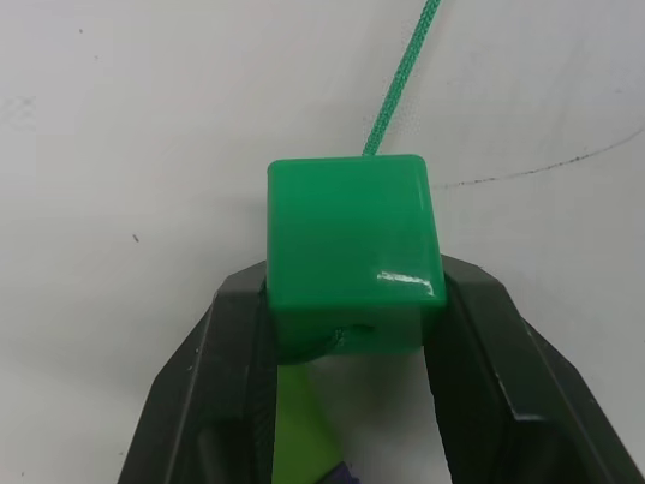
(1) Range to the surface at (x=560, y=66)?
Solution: Roughly 11.5 cm from the viewpoint.
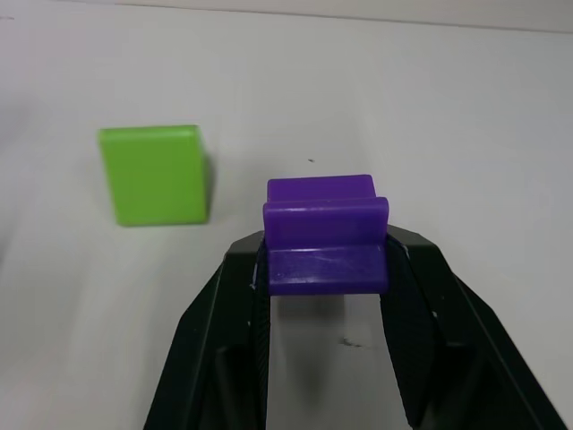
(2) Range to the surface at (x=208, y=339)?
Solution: Roughly 6.1 cm from the viewpoint.
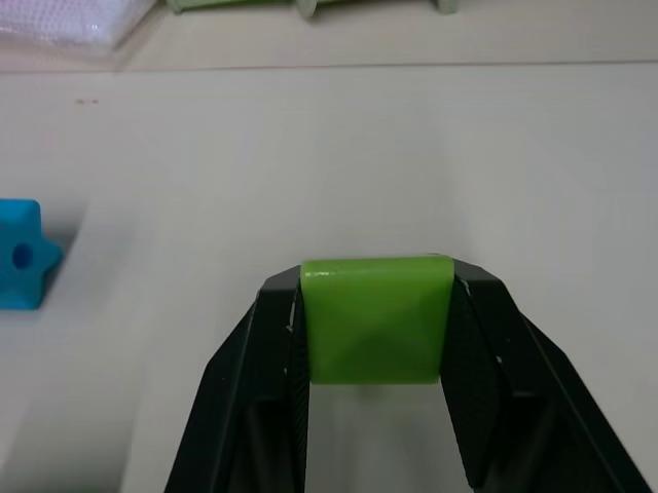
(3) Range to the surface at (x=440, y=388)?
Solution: Roughly 8.7 cm from the viewpoint.
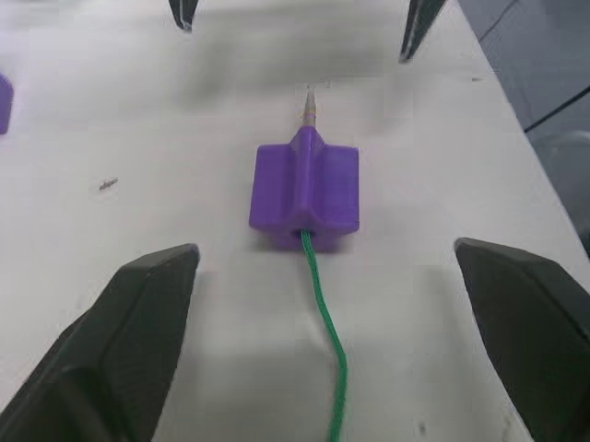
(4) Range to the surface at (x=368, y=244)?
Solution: Roughly 12.1 cm from the viewpoint.
